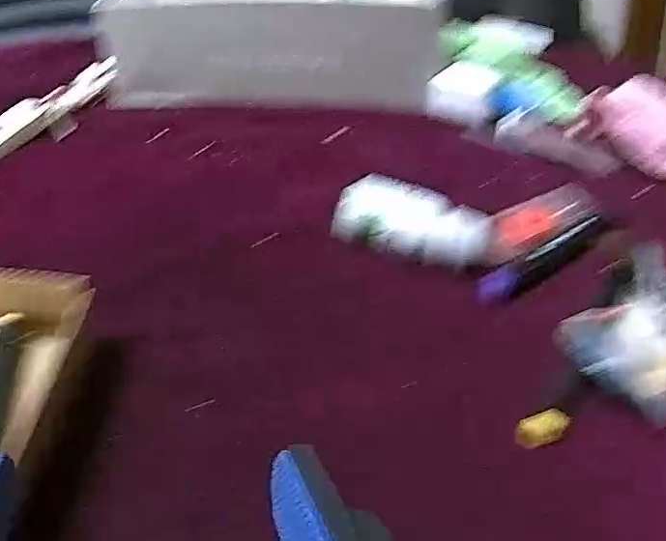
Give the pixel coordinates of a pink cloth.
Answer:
(653,127)

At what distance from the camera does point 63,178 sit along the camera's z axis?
39.5 cm

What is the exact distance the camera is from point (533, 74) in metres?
0.55

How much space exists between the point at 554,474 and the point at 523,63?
452 mm

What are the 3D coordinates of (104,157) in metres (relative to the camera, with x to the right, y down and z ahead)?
(-0.166, -0.086, 0.417)

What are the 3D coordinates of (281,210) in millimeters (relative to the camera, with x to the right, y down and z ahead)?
(-32, -38, 375)

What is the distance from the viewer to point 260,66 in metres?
0.47

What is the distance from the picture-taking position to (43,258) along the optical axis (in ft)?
1.06

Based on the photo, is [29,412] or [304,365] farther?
[304,365]

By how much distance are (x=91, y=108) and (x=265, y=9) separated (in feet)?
0.59

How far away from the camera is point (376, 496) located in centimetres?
22.8

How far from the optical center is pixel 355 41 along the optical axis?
461 mm

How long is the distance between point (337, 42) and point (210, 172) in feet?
0.52

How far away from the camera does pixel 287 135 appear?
452mm

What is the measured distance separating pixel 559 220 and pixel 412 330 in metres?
0.14

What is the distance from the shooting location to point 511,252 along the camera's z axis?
0.35m

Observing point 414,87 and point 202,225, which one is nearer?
point 202,225

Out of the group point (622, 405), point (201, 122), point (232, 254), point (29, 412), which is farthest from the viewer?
point (201, 122)

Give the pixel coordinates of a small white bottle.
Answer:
[402, 223]
